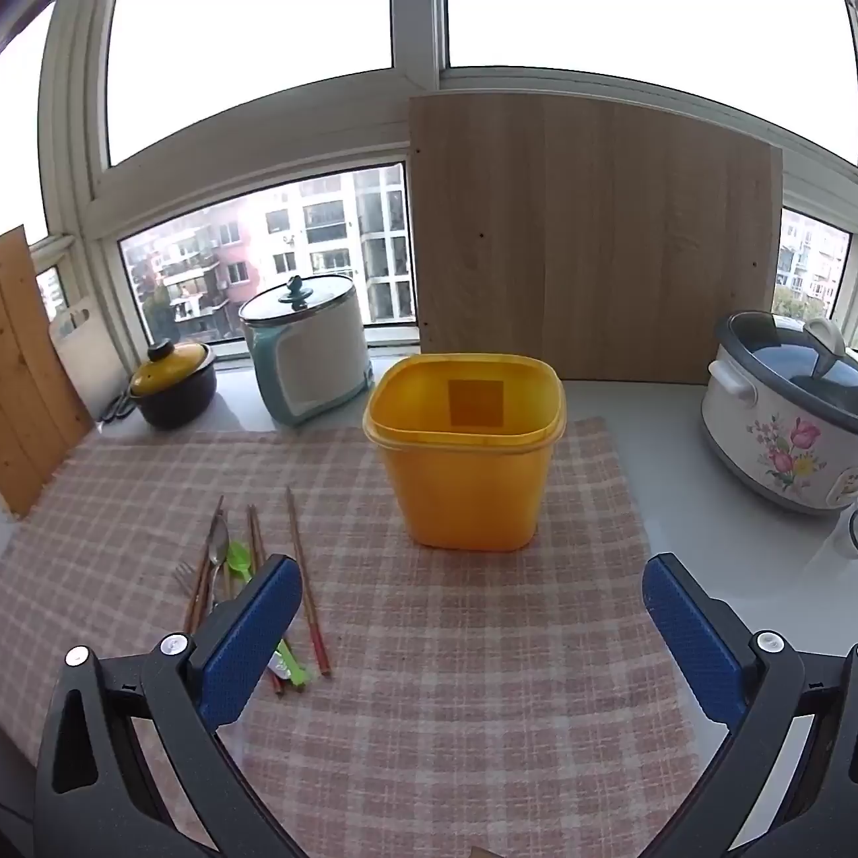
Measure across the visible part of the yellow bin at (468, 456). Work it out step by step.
Physical size ≈ 17.1 cm
Edge pixels: (459, 549), (467, 353)
Size in pixels = sqrt((467 - 459)^2 + (549 - 353)^2) = 196 px
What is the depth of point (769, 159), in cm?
37.1
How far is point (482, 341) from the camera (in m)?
0.56
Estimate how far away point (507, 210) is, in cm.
46.2
